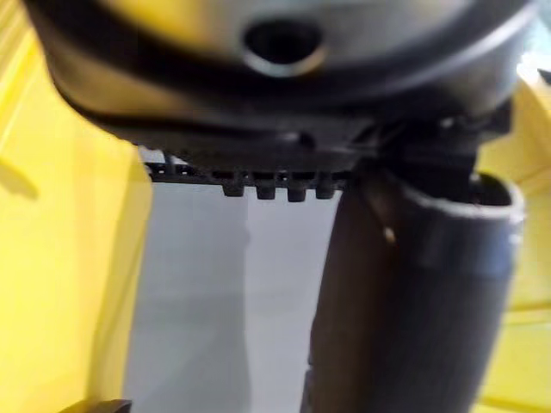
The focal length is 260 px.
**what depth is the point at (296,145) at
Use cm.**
5.7 cm

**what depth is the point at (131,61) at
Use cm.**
4.2 cm

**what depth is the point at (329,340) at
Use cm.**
6.7 cm

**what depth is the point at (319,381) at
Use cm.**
7.1 cm

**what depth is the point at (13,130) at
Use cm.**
20.9 cm

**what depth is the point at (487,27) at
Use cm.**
3.8 cm

